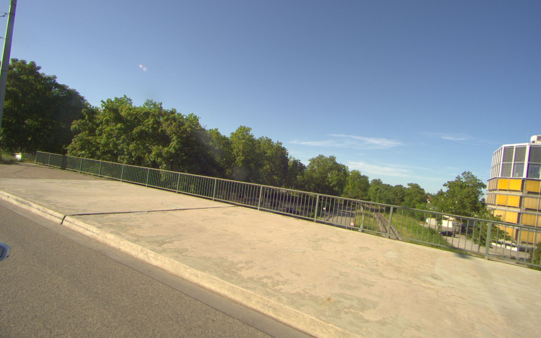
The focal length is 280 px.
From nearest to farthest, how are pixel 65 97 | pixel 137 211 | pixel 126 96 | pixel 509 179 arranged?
pixel 137 211 < pixel 65 97 < pixel 126 96 < pixel 509 179

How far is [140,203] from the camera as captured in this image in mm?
8868

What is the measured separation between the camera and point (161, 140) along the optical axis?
19.4m

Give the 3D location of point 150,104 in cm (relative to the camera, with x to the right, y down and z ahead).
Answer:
(-1651, -944, 3802)

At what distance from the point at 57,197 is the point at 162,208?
10.1 ft

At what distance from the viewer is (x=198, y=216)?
790 cm

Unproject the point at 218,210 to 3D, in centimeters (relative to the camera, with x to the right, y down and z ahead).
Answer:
(-180, 111, 945)

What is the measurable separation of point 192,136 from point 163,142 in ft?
10.7

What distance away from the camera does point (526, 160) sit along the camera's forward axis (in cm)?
6011

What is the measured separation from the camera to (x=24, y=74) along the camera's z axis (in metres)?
27.7

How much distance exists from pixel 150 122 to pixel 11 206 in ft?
41.0

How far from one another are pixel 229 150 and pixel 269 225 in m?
46.1

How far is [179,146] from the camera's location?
18090mm

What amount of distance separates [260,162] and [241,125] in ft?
26.8

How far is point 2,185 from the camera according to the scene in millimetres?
9279

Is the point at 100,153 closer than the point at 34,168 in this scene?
No

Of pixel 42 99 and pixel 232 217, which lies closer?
pixel 232 217

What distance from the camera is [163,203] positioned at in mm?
9404

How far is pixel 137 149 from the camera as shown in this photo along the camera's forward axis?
60.2ft

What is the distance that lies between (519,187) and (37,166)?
81.4m

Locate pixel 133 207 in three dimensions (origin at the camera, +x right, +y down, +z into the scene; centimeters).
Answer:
(-400, 87, 807)

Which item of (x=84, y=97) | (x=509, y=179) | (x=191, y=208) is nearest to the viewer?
(x=191, y=208)

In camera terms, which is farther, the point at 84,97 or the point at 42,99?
the point at 84,97
